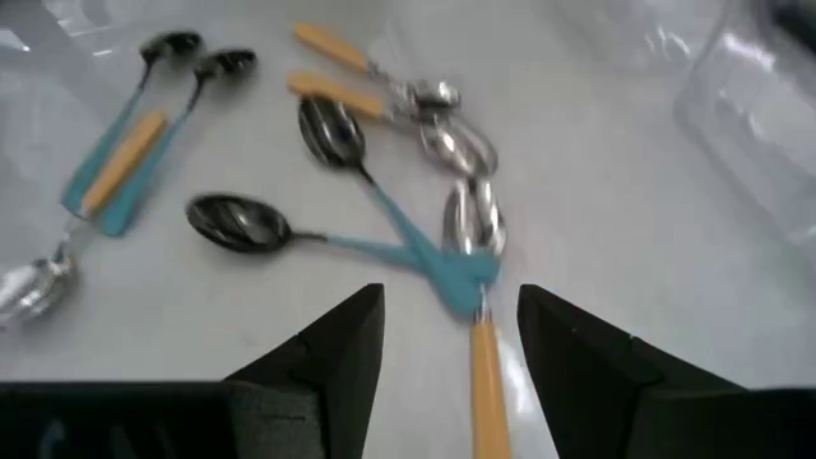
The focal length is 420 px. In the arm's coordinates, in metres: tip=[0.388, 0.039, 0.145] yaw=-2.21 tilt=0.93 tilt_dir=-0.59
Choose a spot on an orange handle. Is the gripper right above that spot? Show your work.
Orange handle: pixel (485, 384)
Where the gripper would land: (447, 403)
Gap right in the image ~ 0.021 m
Gap up in the image ~ 0.009 m
Image right, in the arm's axes = (cos(yaw), sin(yaw)) = (cos(-2.21), sin(-2.21)) = (-0.597, -0.803)
Image up, in the arm's axes = (-sin(yaw), cos(yaw)) = (0.803, -0.597)
Move = gap right * image right + gap up * image up = 0.021 * (-0.597, -0.803) + 0.009 * (0.803, -0.597) = (-0.005, -0.022) m
Goal = tip + move = (0.388, 0.039) + (-0.005, -0.022) = (0.383, 0.017) m
Distance to move = sqrt((-0.005)**2 + (-0.022)**2) = 0.023 m
Lined up (within 0.02 m)? 0.023 >= 0.02, so no
